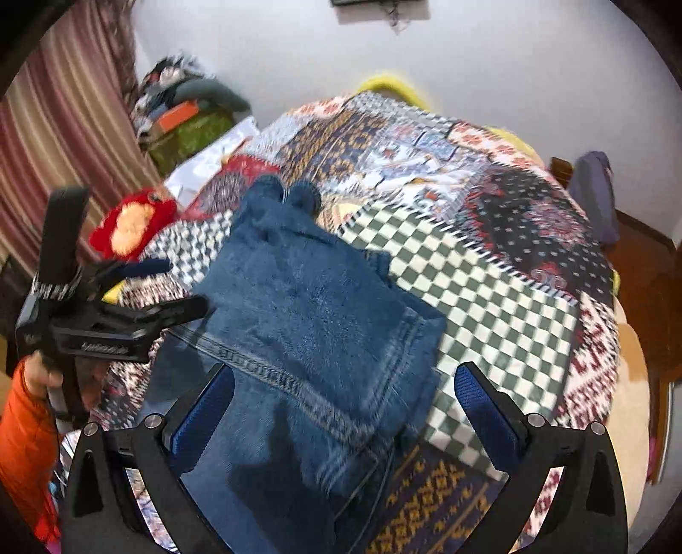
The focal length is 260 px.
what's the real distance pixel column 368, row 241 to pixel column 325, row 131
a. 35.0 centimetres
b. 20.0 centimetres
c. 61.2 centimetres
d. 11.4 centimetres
a
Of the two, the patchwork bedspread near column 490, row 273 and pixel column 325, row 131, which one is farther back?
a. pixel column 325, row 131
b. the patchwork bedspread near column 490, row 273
a
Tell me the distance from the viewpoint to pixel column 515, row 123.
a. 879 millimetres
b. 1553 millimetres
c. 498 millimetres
a
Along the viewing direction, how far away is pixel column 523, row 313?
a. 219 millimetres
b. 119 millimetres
a
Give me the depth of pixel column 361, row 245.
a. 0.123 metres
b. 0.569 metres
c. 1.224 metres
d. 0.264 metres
d
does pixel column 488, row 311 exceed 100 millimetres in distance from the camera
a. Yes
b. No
a
